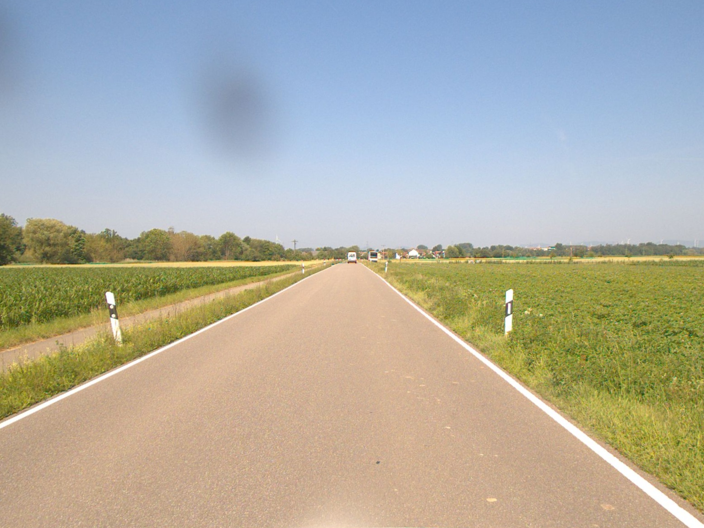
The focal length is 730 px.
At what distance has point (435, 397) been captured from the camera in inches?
318

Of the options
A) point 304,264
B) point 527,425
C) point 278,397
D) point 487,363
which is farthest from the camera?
point 304,264

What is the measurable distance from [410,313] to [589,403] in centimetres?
1320

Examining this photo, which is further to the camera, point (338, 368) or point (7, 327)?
point (7, 327)

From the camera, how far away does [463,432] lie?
6.48 meters

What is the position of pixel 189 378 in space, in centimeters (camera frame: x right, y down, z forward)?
(-214, 145, 972)

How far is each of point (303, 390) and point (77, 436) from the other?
106 inches

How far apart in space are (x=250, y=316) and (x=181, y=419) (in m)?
12.9

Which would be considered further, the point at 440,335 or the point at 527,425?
the point at 440,335

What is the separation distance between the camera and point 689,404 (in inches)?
254

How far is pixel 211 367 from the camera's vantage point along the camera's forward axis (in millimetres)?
10754

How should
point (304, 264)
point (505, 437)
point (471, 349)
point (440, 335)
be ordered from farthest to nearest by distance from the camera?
point (304, 264) > point (440, 335) > point (471, 349) > point (505, 437)

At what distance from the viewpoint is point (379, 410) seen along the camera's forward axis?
24.2 ft

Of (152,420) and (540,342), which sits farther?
(540,342)

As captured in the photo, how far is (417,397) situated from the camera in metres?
8.10

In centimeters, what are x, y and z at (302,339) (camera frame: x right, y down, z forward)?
(-93, 137, 1389)

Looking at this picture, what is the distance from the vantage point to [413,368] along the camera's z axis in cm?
1042

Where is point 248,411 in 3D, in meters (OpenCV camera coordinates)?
(-1.05, 1.43, 7.44)

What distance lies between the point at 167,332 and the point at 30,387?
584 cm

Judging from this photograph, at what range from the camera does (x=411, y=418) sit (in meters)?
7.02

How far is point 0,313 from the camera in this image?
18.2 m

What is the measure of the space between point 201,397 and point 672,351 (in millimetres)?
6986

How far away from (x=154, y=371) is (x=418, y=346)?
4.55 metres
